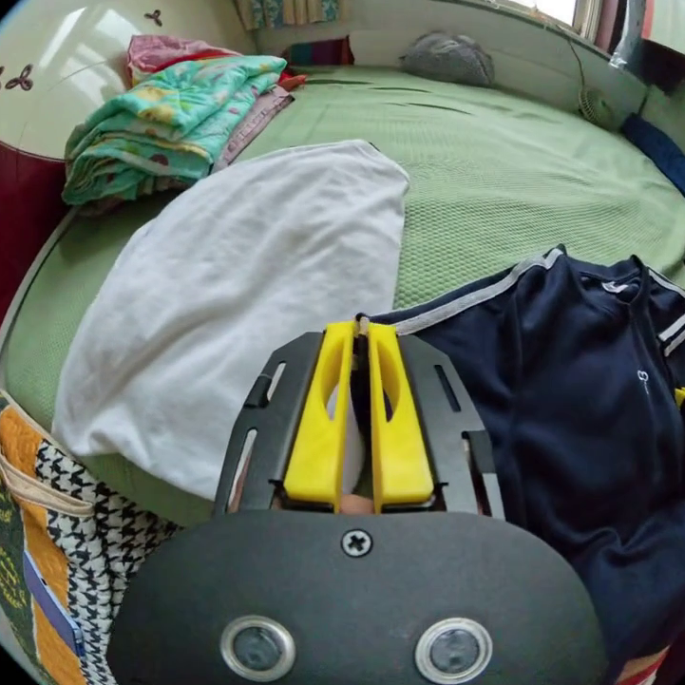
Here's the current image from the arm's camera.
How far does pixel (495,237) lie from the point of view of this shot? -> 294 mm
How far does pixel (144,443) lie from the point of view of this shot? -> 189 mm
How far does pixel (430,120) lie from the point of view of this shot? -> 496 mm
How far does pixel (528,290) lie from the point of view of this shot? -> 230 mm
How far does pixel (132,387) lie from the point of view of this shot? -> 196 mm
